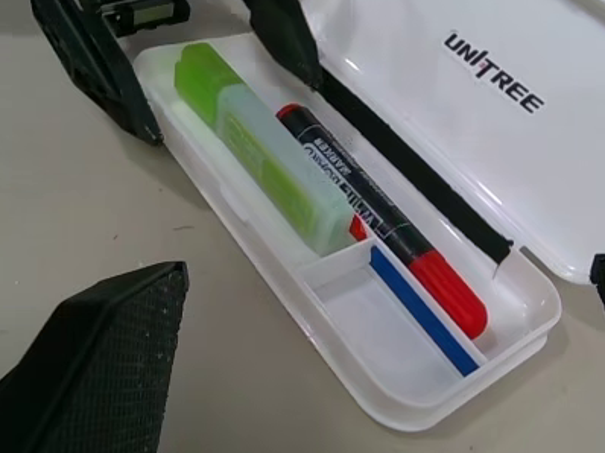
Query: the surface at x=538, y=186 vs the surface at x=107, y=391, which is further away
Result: surface at x=538, y=186
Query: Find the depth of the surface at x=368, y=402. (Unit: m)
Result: 0.197
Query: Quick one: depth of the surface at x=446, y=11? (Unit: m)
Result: 0.283
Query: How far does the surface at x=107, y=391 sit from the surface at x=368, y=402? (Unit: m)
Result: 0.138
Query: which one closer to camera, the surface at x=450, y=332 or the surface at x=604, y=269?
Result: surface at x=604, y=269
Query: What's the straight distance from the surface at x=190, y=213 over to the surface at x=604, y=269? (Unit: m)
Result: 0.181
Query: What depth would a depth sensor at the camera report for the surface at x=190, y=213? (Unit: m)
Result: 0.250
